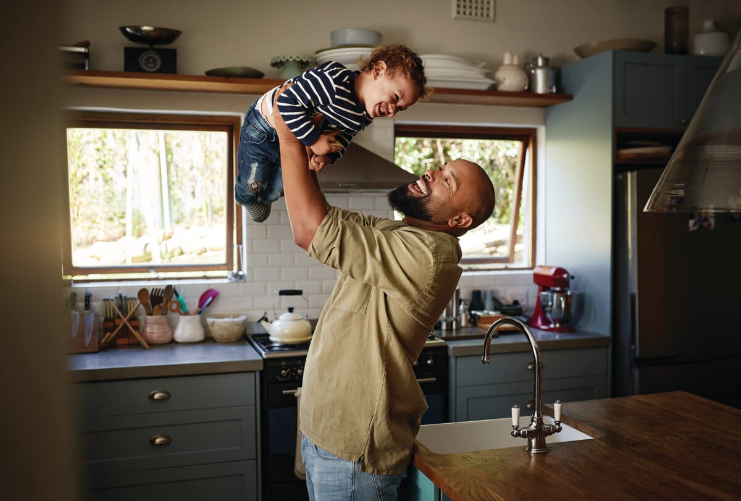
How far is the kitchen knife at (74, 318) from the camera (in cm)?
354.1
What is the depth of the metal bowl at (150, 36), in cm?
363.7
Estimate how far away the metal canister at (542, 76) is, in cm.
444.9
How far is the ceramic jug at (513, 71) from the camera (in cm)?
439.8
